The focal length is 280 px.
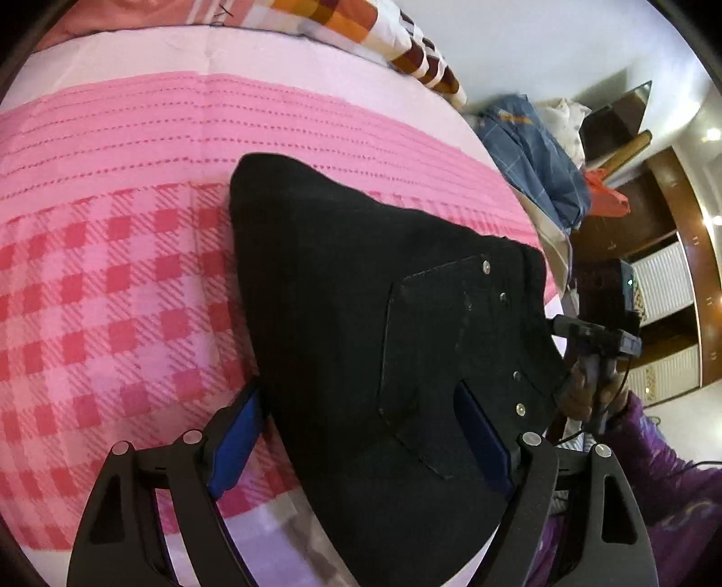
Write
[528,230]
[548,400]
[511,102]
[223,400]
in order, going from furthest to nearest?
1. [511,102]
2. [528,230]
3. [548,400]
4. [223,400]

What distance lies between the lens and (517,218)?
0.47 metres

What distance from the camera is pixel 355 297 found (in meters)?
0.12

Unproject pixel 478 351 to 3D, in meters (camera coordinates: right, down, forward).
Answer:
(0.074, 0.030, 0.164)

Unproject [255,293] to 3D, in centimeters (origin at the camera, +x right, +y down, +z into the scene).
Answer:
(-4.4, -0.5, 10.8)

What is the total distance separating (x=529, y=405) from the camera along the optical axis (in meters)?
0.18

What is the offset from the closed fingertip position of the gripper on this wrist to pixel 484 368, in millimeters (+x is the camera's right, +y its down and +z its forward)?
(80, 7, 35)

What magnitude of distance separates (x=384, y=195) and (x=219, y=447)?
20.7cm

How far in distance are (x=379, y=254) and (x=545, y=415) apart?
0.19 m

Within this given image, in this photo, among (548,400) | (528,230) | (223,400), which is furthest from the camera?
(528,230)

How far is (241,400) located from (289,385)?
0.02 metres

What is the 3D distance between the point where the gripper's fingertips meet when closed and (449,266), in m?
0.08

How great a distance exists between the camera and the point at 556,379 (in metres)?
0.20

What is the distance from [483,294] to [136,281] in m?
0.20

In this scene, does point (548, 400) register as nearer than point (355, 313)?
No

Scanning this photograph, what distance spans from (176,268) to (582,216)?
959 millimetres

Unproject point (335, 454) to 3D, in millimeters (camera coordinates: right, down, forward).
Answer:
(-10, 60, 100)

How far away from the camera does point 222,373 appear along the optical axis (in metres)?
0.11

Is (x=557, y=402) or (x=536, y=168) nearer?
(x=557, y=402)

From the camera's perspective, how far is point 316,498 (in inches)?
3.87

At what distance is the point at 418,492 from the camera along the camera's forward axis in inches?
4.34

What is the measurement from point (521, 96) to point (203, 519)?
1.16 m

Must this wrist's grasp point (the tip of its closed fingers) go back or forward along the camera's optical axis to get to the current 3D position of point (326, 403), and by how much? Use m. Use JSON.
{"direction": "back", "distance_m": 0.028}

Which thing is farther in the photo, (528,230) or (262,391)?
(528,230)

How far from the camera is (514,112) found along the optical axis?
2.117 feet

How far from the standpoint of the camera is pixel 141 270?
9.5 centimetres

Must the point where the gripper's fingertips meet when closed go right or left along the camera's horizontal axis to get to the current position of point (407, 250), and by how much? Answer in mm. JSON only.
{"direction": "right", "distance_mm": 23}
